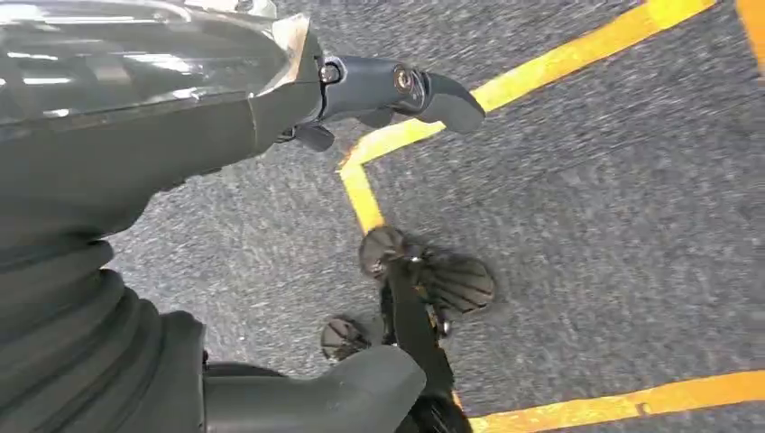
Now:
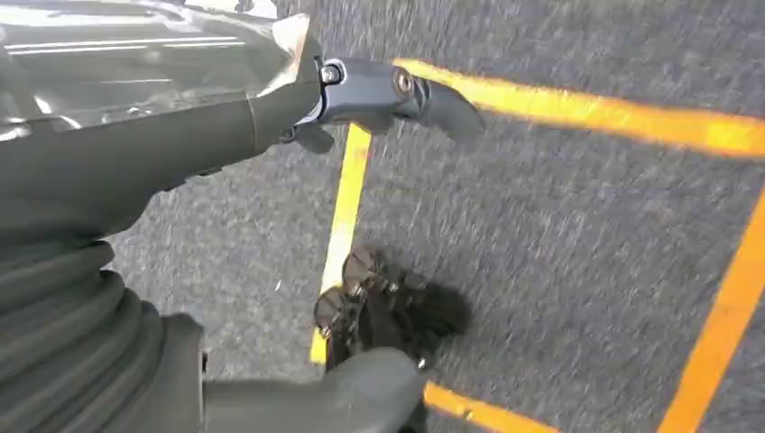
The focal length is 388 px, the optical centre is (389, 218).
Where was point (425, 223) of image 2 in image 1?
[438, 194]
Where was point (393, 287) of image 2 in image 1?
[414, 261]
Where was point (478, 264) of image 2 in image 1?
[496, 231]
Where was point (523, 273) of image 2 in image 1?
[544, 235]
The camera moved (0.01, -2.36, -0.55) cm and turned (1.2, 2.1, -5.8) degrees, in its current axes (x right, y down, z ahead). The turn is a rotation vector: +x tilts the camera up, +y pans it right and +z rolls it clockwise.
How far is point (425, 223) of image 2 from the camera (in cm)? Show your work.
Same point in image 1: (438, 194)
Lens distortion: small
Corrected for the turn = (438, 194) rotated by (-1.2, -2.1, 5.8) degrees = (425, 207)
Parallax in y = 207 - 223 = -16 px
Pixels from centre = 207 - 218 = -11 px
Depth = (focal length × move down - pixels from centre × move ahead) / parallax = (388 × (-2.36) - (-11) × (-0.55)) / (-16) = (-915.68 - 6.05) / (-16) = -921.73 / (-16) = 57.6 cm
